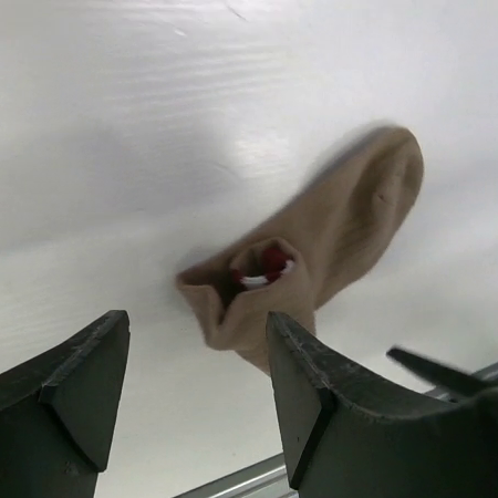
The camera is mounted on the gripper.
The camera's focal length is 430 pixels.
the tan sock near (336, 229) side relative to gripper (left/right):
right
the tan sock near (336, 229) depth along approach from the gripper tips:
86 millimetres
